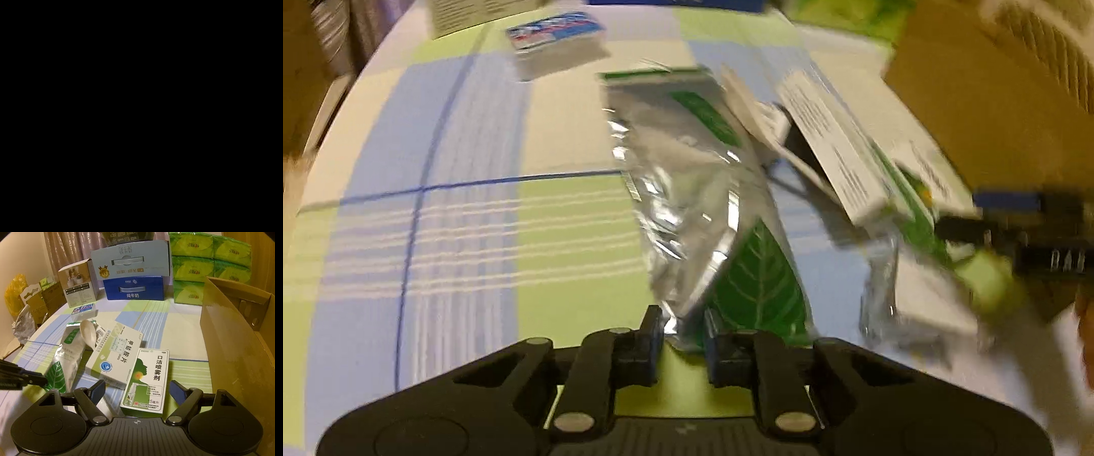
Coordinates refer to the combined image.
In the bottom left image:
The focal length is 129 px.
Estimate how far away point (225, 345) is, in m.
0.142
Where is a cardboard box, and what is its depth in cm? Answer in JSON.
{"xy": [228, 352], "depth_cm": 13.1}
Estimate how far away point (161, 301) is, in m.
0.422
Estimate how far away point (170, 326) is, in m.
0.316
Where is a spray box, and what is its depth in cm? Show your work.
Location: (147, 380)
Endpoints: (130, 377), (166, 382)
Apparent span = √((166 - 130)² + (382 - 377)²) = 36 px
Actual span ≈ 5.3 cm
Depth = focal length × actual span / apparent span = 129 × 5.3 / 36 = 19.0 cm
